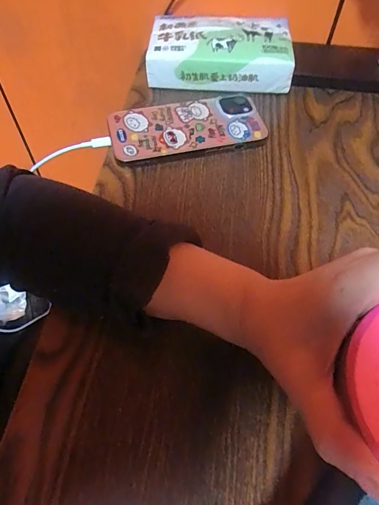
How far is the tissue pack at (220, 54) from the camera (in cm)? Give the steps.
Edges: (145, 56), (295, 59)
Physical size ≈ 15.8 cm
Size in the image = √((295 − 145)² + (59 − 56)²) = 150 px
Focal length ≈ 370 px
Distance from the camera = focal length × physical size / size in the image = 370 × 15.8 / 150 = 39.0 cm
